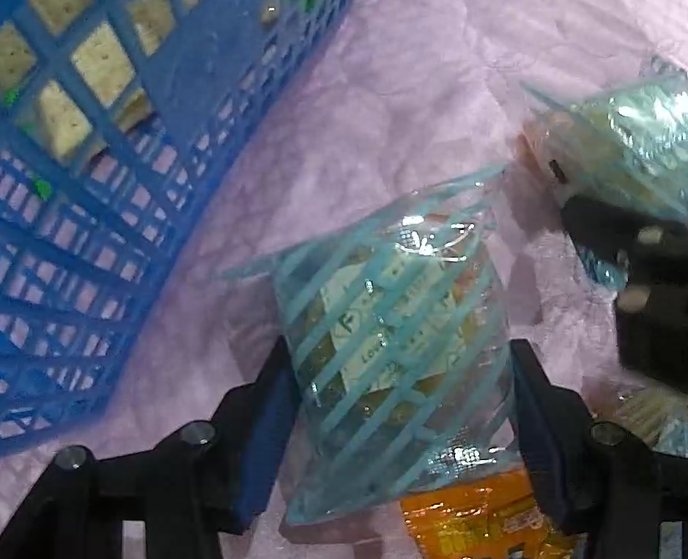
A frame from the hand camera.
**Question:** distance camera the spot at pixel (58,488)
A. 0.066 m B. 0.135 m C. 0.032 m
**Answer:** A.

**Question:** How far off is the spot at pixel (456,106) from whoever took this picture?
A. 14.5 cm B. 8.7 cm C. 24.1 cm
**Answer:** A.

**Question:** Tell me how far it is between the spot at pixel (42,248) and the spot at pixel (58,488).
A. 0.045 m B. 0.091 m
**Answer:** A.

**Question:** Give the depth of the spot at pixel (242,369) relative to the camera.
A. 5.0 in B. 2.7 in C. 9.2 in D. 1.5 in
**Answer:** A.

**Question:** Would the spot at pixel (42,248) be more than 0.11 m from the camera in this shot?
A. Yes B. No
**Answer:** B.

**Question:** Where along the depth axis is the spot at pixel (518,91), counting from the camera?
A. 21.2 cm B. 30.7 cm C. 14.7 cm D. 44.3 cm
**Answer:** C.

